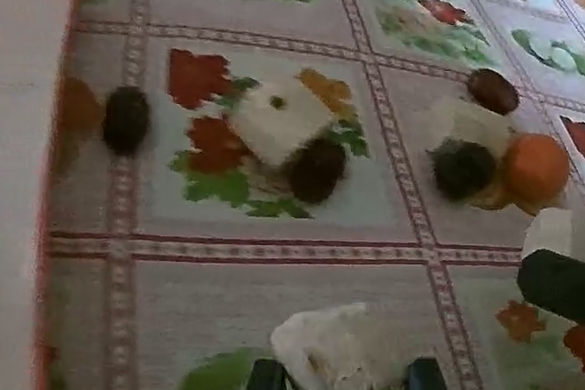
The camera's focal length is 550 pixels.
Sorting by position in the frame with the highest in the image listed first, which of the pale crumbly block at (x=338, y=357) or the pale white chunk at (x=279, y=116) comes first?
The pale white chunk.
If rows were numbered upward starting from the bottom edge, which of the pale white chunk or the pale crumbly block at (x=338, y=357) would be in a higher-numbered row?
The pale white chunk.
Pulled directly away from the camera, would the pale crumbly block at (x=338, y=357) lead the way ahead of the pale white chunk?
No.
